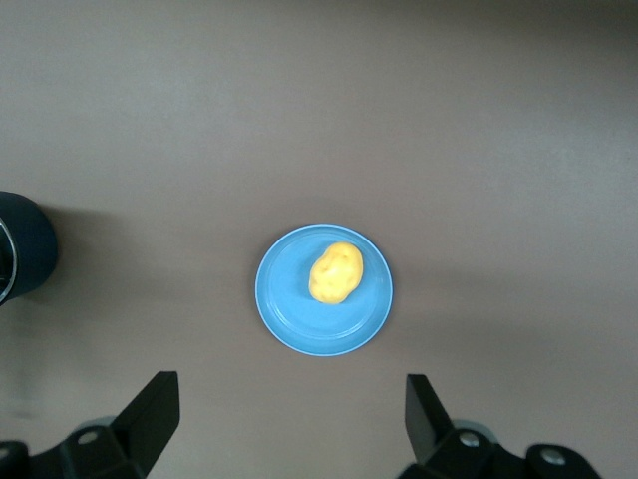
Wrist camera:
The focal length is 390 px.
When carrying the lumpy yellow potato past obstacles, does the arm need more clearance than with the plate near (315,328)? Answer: No.
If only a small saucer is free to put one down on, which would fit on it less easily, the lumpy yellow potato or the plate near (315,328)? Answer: The plate.
